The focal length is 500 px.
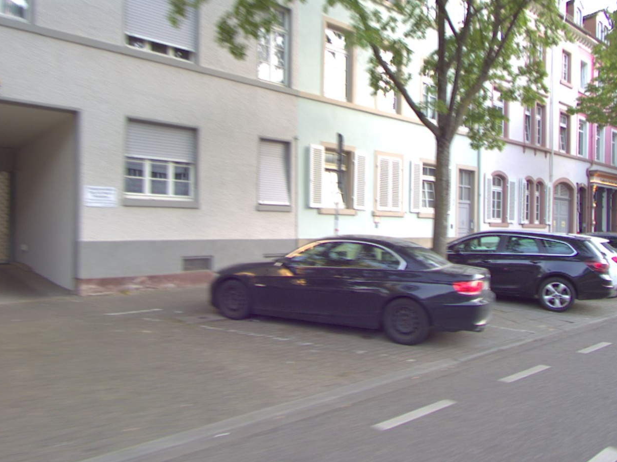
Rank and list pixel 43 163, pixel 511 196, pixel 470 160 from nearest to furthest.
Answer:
pixel 43 163 < pixel 470 160 < pixel 511 196

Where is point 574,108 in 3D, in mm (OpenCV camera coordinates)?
(11090, -4919, 20773)

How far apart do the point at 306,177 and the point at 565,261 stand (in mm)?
6354

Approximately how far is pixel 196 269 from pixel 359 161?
5.78 m

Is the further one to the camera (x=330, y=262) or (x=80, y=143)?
(x=80, y=143)

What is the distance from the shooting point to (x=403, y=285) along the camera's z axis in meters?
6.59

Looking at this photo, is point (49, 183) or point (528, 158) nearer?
point (49, 183)

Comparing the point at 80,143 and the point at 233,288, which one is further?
the point at 80,143

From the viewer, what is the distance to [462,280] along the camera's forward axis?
254 inches

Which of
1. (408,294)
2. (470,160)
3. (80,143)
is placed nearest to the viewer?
(408,294)

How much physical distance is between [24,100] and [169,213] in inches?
131

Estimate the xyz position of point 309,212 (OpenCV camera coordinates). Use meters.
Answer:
(0.02, -0.47, 13.16)

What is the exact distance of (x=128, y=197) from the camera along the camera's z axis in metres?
10.0

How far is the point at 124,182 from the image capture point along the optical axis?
10.2m

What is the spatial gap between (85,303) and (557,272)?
8886mm

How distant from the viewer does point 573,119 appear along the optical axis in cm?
2380

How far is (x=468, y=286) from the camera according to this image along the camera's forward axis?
6358 mm

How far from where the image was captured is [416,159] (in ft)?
52.3

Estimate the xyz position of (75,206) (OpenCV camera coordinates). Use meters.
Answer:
(-4.44, -0.45, 9.59)

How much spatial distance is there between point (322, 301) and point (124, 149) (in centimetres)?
553

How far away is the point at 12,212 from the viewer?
14.7m

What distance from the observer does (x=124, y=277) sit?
10.0 m

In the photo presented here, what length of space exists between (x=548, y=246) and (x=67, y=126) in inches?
413
